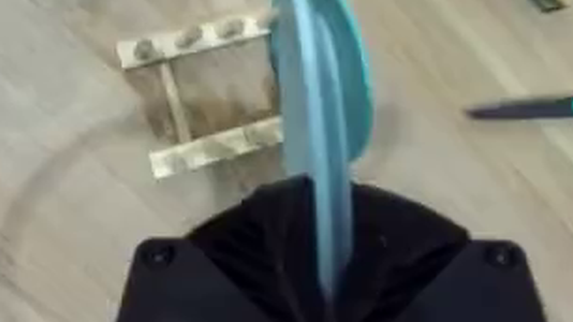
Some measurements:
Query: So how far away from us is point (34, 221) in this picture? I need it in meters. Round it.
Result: 0.42
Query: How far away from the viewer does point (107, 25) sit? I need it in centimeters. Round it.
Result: 42
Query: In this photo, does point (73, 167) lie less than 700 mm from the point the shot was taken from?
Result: yes
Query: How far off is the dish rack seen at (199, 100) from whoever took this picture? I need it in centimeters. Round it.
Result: 43
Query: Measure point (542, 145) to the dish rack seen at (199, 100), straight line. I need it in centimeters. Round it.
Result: 25
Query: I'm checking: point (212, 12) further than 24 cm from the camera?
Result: yes
